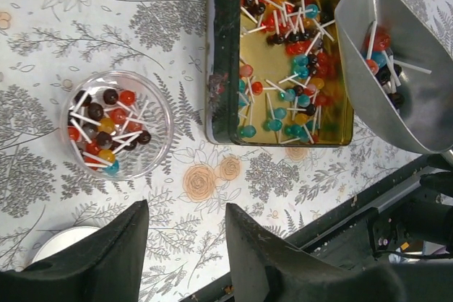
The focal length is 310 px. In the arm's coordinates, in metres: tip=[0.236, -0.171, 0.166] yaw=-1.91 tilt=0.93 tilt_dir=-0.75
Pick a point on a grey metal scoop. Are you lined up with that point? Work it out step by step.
Grey metal scoop: pixel (421, 128)
Spot straight below the gripper: (107, 183)
Error right in the picture ≈ 0.211 m
Error up in the picture ≈ 0.049 m
Picture right, in the arm's axes = (cos(yaw), sin(yaw)) = (cos(-1.91), sin(-1.91)) = (-0.333, -0.943)
Picture up, in the arm's axes = (-sin(yaw), cos(yaw)) = (0.943, -0.333)
Move = error right * picture right + error up * picture up = 0.211 * (-0.333, -0.943) + 0.049 * (0.943, -0.333) = (-0.024, -0.215) m
Goal = tip + move = (0.236, -0.171) + (-0.024, -0.215) = (0.212, -0.386) m
Length of the move = sqrt((-0.024)^2 + (-0.215)^2) = 0.216 m
Lined up (within 0.02 m)? 0.216 >= 0.02, so no
